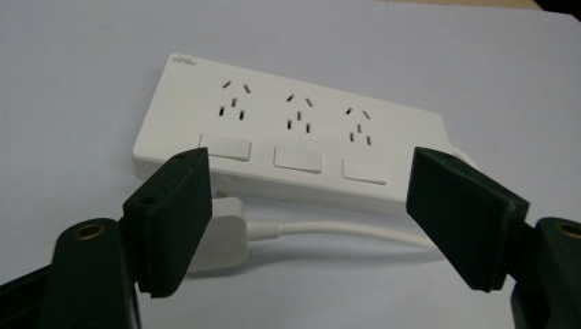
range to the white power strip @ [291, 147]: 18.7cm
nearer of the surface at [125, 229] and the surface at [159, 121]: the surface at [125, 229]
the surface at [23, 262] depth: 14.2cm
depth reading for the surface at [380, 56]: 30.3cm
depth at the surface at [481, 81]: 32.9cm
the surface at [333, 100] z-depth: 21.8cm
